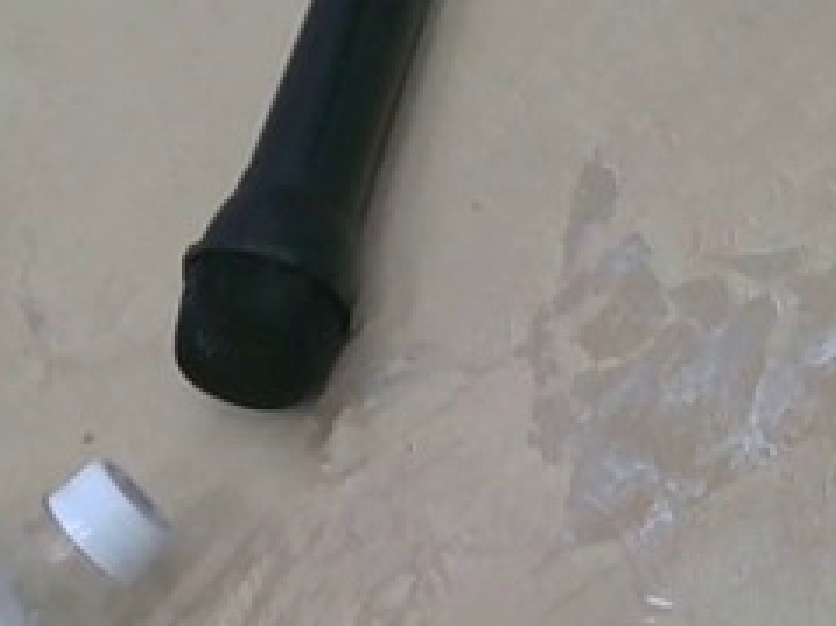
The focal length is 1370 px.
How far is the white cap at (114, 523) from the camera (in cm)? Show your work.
Real span ≈ 2.9 cm
Opposite edges: (70, 479), (152, 561)
Span in the image = √((152 - 70)² + (561 - 479)²) = 116 px
Distance from the camera = focal length × real span / span in the image = 1370 × 2.9 / 116 = 34.2 cm
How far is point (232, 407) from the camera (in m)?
0.406
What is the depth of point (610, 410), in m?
0.364
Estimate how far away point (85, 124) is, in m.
0.473
